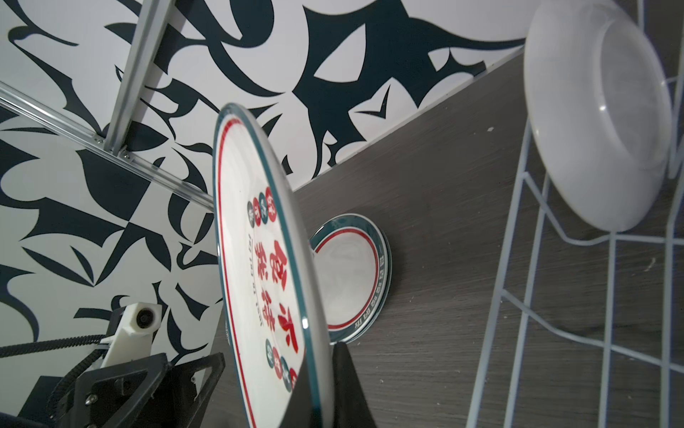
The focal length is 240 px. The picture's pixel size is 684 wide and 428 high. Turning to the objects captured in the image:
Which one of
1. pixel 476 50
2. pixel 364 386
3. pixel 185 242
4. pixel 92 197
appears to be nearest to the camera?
pixel 364 386

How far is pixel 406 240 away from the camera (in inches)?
14.10

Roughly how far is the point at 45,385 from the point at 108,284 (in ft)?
0.629

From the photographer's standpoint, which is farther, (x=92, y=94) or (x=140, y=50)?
(x=92, y=94)

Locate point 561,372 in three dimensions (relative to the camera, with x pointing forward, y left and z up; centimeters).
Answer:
(20.0, -19.7, -12.1)

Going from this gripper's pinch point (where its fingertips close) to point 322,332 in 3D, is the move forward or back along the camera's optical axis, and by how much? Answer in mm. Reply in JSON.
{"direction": "back", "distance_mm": 30}

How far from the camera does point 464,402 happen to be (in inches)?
9.24

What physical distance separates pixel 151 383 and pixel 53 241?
0.571 m

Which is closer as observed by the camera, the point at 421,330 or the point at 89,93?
the point at 421,330

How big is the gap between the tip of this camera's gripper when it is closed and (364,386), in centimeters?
27.0

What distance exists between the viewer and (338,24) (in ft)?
1.267

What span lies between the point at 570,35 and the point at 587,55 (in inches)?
0.63

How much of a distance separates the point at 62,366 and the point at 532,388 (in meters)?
0.781

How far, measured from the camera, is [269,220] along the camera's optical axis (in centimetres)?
13.3

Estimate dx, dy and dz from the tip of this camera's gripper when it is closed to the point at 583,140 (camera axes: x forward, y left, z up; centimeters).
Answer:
(5.6, -16.2, 9.5)

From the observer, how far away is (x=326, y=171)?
644 millimetres

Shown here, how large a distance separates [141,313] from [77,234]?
458 millimetres

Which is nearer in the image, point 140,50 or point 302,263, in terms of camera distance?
point 302,263

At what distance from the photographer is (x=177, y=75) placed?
0.477 metres

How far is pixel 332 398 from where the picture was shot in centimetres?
6.4

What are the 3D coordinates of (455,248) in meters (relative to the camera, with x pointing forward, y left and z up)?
(0.302, -0.162, -0.038)

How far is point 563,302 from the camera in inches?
8.49

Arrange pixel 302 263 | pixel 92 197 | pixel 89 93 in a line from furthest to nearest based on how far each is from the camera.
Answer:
pixel 92 197 > pixel 89 93 > pixel 302 263

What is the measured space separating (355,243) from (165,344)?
0.577 metres

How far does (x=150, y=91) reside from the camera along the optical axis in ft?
1.673

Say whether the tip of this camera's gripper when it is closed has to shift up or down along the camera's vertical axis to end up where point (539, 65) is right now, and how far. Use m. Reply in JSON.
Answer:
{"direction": "up", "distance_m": 0.139}

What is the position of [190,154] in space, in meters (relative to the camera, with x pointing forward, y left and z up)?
(0.651, 0.371, 0.159)
